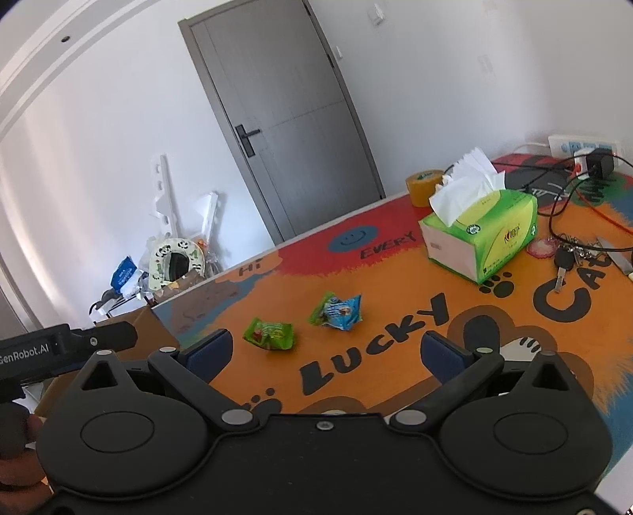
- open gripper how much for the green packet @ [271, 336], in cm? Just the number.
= 3.3
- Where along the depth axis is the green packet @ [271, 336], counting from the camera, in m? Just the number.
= 0.325
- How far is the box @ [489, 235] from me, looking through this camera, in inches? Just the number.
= 10.8
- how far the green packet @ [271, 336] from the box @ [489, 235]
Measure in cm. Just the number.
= 26.2
